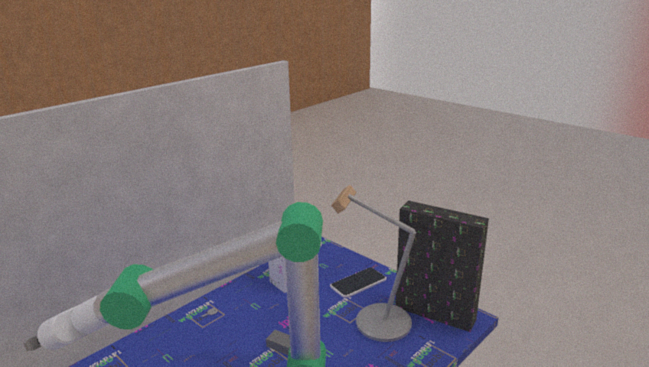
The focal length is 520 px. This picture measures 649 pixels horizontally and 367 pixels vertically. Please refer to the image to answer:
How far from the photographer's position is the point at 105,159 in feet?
4.007

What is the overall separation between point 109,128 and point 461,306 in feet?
3.041

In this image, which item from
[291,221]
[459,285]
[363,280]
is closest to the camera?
[291,221]

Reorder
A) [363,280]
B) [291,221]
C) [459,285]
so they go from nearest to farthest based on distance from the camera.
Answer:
[291,221], [459,285], [363,280]

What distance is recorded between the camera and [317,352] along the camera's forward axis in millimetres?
983

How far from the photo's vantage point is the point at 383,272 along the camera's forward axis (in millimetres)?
1482

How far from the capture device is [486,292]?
8.764 feet

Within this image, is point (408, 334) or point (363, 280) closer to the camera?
point (408, 334)

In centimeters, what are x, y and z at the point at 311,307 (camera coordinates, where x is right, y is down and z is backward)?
(-2.3, 22.3, -93.0)

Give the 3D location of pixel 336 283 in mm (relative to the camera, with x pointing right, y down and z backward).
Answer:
(33, 274, -1424)

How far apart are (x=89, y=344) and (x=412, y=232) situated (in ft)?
2.844

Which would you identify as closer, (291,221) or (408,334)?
(291,221)

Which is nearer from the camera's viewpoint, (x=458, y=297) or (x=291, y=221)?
(x=291, y=221)

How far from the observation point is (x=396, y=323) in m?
1.251

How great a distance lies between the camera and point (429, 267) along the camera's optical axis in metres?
1.234

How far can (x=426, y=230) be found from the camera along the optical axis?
3.941 feet

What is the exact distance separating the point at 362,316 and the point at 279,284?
257 millimetres

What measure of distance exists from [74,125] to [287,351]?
2.275 feet

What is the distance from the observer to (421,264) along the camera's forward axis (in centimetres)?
124.3

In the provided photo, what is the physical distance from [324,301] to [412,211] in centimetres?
35.7

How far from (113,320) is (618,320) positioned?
239.8cm

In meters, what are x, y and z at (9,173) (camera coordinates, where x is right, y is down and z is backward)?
(-0.655, -0.020, -1.077)

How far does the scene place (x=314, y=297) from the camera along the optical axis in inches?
36.56
